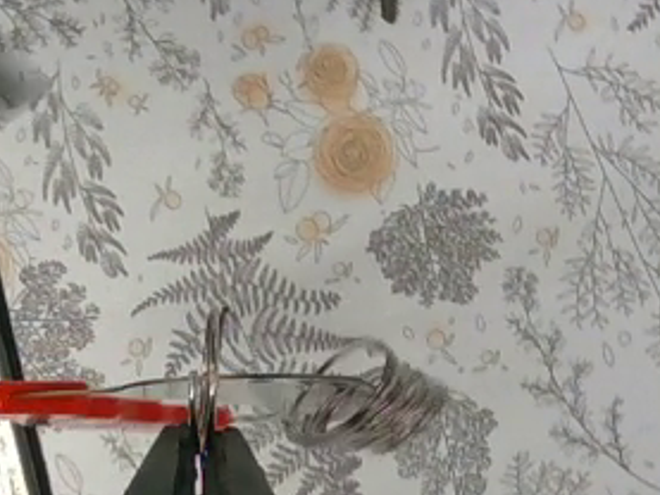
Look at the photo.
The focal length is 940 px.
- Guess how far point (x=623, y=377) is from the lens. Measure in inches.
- 18.3 inches.
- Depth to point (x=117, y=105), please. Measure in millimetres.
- 452 millimetres.
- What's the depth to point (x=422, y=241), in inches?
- 18.2 inches.
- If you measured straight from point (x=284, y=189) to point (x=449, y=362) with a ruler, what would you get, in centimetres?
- 11.5 centimetres.
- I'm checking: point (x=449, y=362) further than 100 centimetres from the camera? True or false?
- False.
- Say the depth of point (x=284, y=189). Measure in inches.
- 18.0 inches.
